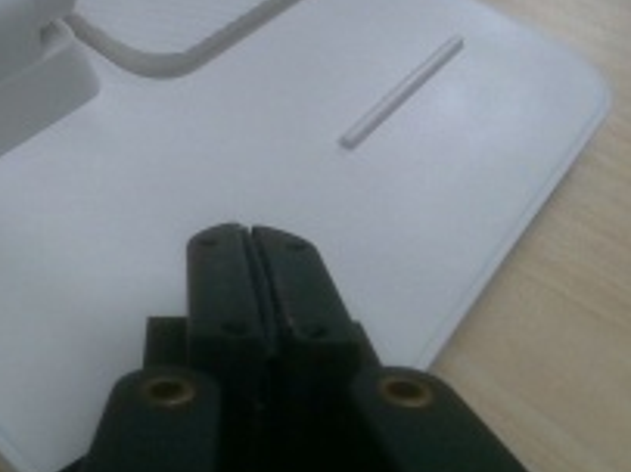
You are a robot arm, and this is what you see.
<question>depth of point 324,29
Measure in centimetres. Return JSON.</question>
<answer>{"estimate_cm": 17.1}</answer>
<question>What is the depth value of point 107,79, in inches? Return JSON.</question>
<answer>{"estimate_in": 5.6}</answer>
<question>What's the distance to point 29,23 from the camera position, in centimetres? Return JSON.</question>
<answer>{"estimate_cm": 11.4}</answer>
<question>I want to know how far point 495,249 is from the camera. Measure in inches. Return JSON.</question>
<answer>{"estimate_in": 5.6}</answer>
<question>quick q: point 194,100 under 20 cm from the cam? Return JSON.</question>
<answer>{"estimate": true}</answer>
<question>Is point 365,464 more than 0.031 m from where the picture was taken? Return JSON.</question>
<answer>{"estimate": true}</answer>
